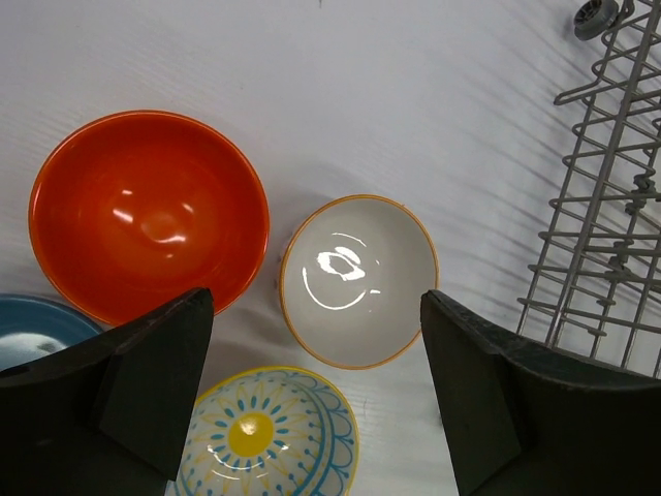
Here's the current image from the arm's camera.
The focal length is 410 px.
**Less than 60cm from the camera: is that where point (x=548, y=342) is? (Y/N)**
Y.

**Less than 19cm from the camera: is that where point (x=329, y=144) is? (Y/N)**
N.

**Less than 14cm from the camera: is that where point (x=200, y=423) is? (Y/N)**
N.

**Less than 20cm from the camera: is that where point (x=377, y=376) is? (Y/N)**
N.

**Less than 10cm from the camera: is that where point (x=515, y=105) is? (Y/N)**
N.

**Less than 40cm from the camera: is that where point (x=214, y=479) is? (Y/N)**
Y.

